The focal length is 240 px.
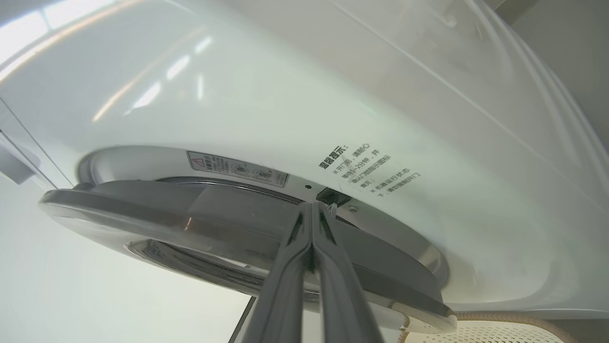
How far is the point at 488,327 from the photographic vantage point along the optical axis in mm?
332

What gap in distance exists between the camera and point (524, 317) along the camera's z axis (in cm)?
28.7

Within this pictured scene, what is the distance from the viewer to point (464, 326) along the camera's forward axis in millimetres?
358
